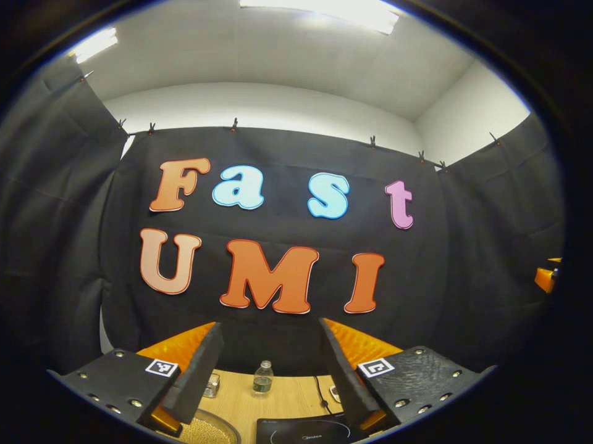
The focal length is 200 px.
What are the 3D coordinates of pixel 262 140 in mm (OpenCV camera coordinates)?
(-155, -460, 897)

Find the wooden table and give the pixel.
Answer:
(243, 401)

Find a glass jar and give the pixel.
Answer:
(210, 385)

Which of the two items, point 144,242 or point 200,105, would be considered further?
point 200,105

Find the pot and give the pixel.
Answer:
(210, 433)

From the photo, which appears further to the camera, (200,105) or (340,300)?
(200,105)

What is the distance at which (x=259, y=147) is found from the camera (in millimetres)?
884

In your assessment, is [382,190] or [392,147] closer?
[382,190]

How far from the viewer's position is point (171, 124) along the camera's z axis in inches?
49.42

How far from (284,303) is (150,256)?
60.2cm

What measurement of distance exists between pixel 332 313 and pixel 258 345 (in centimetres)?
35.0

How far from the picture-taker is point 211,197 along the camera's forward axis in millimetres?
771

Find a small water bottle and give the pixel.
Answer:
(262,377)

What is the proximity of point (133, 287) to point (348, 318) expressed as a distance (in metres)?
0.99

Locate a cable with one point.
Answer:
(320, 390)

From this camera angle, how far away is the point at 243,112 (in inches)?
57.42

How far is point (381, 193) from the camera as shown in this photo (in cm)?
88.2

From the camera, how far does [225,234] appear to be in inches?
28.84

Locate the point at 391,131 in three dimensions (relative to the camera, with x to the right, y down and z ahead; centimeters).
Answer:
(106.1, -109.1, 173.4)

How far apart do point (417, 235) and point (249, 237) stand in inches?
31.73

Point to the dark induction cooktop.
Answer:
(304, 433)

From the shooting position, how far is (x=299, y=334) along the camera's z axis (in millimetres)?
702

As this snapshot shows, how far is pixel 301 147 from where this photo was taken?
0.91 m
